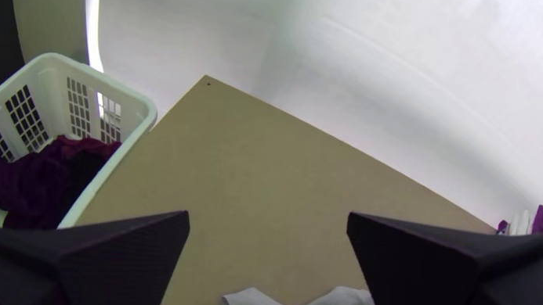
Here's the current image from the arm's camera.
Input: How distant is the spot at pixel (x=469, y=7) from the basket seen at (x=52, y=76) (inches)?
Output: 37.3
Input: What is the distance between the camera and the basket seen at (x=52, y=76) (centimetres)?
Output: 49.6
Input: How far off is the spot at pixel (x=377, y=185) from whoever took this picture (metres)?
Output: 0.540
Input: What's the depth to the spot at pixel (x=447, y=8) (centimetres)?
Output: 37.9
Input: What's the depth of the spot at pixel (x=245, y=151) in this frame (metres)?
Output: 0.486
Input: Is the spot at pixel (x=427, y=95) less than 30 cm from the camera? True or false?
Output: false
